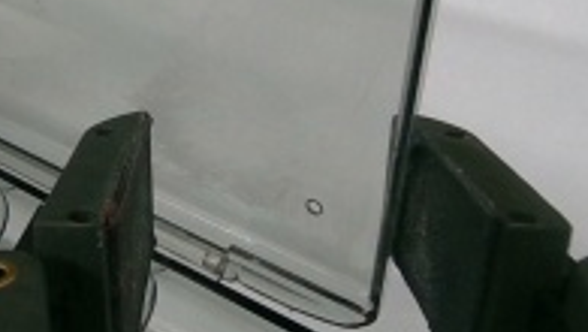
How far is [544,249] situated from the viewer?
0.08m

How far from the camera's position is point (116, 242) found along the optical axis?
0.07 metres

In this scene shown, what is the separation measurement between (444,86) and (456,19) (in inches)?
1.13

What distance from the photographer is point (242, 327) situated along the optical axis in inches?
7.05

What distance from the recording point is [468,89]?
21.1cm

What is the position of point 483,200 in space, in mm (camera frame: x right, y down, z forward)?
(22, 4, 81)

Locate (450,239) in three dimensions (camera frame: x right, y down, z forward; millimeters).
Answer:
(20, 9, 88)

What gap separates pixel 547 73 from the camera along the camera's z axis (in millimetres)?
210

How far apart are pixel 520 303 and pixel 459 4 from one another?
0.17 meters

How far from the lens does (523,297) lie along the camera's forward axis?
0.260 feet

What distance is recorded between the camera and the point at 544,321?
79mm

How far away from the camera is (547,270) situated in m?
0.08

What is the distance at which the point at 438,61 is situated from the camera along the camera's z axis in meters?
0.22

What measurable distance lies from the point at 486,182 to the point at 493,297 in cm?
1.4

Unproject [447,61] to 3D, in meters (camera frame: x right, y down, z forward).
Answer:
(0.049, -0.034, 0.218)
